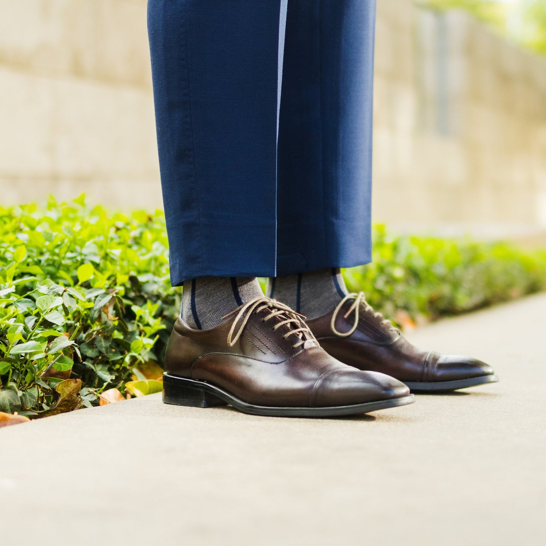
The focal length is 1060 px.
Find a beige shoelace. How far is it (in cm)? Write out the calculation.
Location: (274, 312)
Edge pixels: (223, 316), (307, 325)
Size in the image = √((307 - 223)² + (325 - 316)²) = 84 px
Real size ≈ 9.7 cm
Depth = focal length · real size / size in the image = 1060 · 9.7 / 84 = 122.4 cm
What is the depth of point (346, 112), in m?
1.384
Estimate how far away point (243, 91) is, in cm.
117.6
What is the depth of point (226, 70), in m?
1.172
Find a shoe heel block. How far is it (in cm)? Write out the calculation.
Location: (187, 393)
Edge pixels: (163, 385), (226, 405)
Size in the image = √((226 - 163)² + (405 - 385)²) = 66 px
Real size ≈ 7.7 cm
Depth = focal length · real size / size in the image = 1060 · 7.7 / 66 = 123.7 cm
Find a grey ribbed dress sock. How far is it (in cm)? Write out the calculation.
Location: (215, 299)
Edge pixels: (181, 313), (257, 282)
Size in the image = √((257 - 181)² + (313 - 282)²) = 82 px
Real size ≈ 9.6 cm
Depth = focal length · real size / size in the image = 1060 · 9.6 / 82 = 124.1 cm
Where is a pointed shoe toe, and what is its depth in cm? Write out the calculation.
Location: (357, 388)
Edge pixels: (313, 388), (408, 388)
Size in the image = 408 - 313 = 95 px
Real size ≈ 10.2 cm
Depth = focal length · real size / size in the image = 1060 · 10.2 / 95 = 113.8 cm
